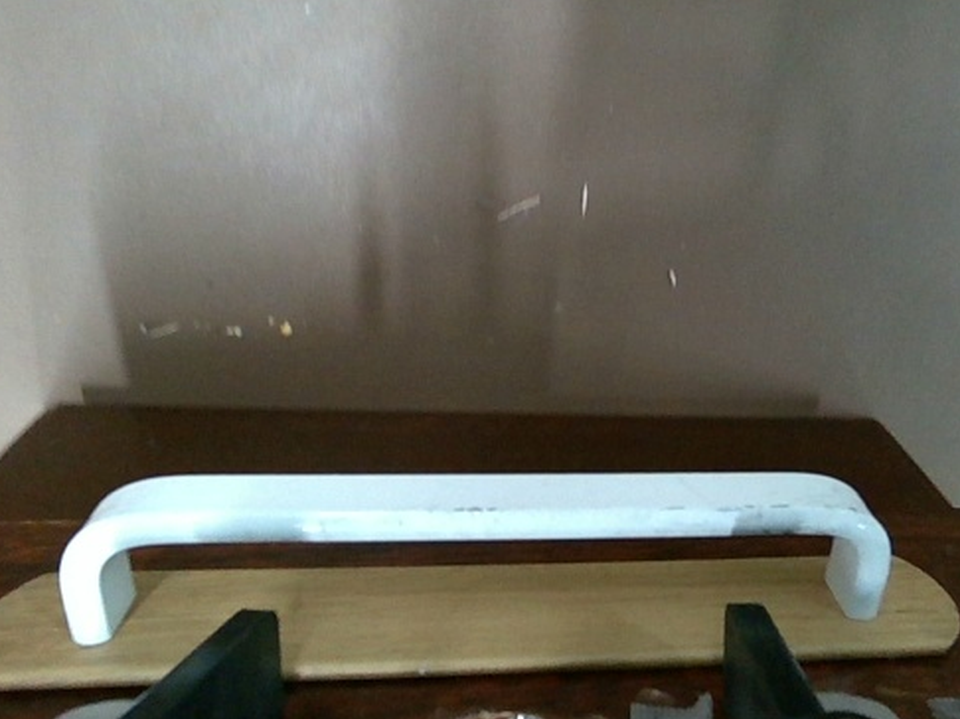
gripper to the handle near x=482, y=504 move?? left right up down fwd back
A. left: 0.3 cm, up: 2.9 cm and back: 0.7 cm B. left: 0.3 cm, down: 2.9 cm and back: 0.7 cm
A. left: 0.3 cm, up: 2.9 cm and back: 0.7 cm
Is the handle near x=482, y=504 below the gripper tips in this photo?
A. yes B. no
B. no
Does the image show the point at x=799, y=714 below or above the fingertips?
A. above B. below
B. below
